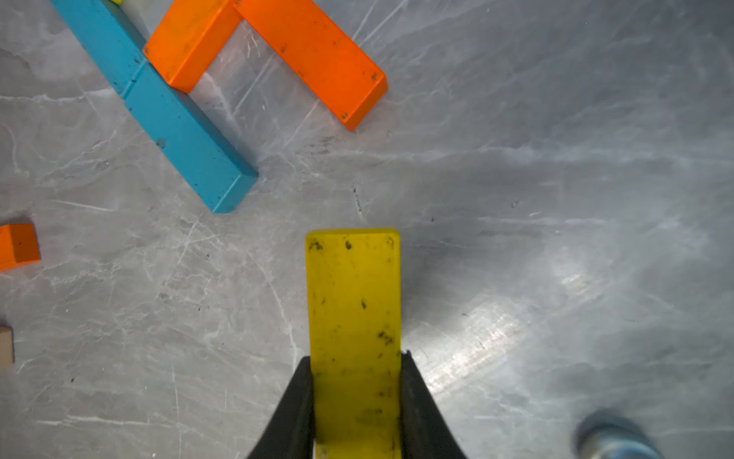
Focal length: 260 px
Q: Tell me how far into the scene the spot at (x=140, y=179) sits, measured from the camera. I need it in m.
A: 0.177
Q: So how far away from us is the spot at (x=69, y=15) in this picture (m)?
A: 0.164
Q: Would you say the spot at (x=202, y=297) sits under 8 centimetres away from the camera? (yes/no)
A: No
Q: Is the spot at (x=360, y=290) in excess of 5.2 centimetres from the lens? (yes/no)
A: Yes
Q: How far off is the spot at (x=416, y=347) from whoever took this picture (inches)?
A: 5.5
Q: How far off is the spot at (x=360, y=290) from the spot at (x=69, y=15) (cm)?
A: 24.9
